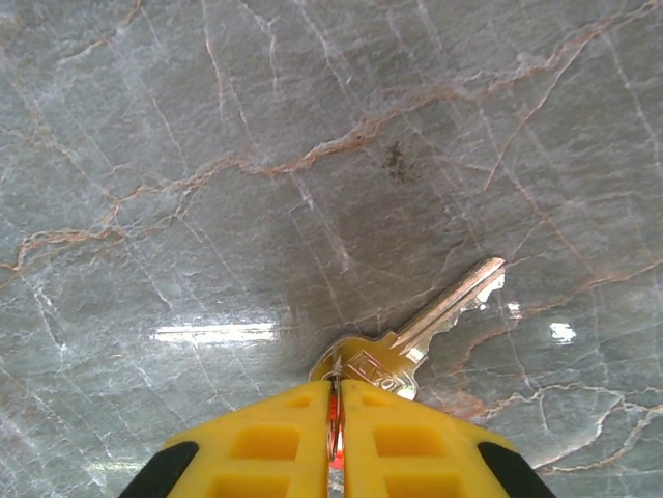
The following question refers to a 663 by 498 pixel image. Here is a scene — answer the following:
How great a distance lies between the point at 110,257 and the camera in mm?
95

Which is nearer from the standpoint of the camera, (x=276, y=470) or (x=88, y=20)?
(x=276, y=470)

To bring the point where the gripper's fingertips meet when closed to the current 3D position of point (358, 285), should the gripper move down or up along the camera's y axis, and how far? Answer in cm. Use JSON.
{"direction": "up", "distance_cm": 2.6}

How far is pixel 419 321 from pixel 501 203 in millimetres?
31

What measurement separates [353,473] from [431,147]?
2.33 inches

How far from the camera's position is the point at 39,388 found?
111mm

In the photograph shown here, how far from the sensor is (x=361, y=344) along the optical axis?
9.5 cm

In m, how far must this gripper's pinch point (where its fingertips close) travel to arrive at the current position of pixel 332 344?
0.01

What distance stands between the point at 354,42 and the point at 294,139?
0.071 feet

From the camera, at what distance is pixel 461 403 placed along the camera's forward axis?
9.9 centimetres

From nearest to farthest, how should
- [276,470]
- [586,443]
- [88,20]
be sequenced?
1. [276,470]
2. [88,20]
3. [586,443]

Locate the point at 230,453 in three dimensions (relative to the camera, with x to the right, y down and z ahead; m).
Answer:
(-0.016, 0.032, 0.062)

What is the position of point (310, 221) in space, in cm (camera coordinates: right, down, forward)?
(-0.5, -0.5, 8.8)

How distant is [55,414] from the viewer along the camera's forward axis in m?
0.11

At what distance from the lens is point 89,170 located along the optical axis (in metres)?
0.09

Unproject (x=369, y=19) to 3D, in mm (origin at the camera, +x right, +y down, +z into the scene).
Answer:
(6, -42, 74)

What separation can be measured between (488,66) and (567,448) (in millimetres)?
93

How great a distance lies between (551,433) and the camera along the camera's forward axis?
100 millimetres

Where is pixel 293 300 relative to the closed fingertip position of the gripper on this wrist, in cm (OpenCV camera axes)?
(-1.0, -2.2, 0.1)

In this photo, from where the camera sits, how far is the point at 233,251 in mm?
92

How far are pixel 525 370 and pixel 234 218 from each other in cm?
7.6

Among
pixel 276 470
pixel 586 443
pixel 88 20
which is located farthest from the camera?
pixel 586 443

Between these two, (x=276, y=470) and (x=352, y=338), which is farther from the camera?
(x=352, y=338)

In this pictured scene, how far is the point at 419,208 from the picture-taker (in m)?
0.09

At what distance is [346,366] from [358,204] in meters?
0.04

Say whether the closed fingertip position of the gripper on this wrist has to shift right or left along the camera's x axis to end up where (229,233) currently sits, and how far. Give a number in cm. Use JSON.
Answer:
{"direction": "left", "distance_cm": 2.4}
